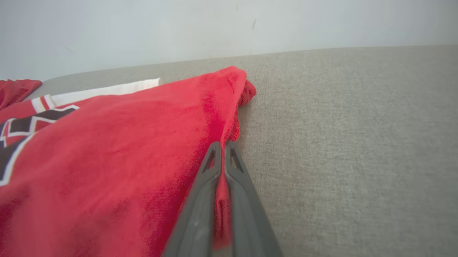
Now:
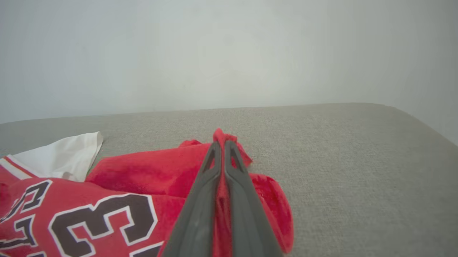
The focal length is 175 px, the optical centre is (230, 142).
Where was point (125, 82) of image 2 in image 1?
[176, 22]
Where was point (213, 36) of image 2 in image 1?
out of view
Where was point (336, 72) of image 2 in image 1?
out of view
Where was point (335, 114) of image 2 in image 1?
out of view
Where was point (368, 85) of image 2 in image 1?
out of view
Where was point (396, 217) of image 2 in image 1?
out of view
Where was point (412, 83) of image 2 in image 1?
out of view
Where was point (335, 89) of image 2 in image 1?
out of view
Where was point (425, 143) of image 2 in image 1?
out of view
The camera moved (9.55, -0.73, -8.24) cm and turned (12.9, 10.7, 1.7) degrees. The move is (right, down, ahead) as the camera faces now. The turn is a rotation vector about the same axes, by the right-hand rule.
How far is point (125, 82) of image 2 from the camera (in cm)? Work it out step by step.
In image 1: (176, 22)
Lens distortion: small
Corrected for the turn = (176, 22) rotated by (-12.9, -10.7, -1.7) degrees = (144, 69)
Disparity in x = 144 - 125 = 19 px
Pixels from centre = 144 - 230 = -86 px
Depth = (focal length * move right - pixels from centre * move ahead) / disparity = (175 * 9.55 - (-86) * (-8.24)) / 19 = (1671.25 - 708.64) / 19 = 962.61 / 19 = 50.7 cm
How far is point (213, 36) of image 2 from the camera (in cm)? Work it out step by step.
In image 1: out of view, so can't triangulate
Depth by eye: about 42.4 cm
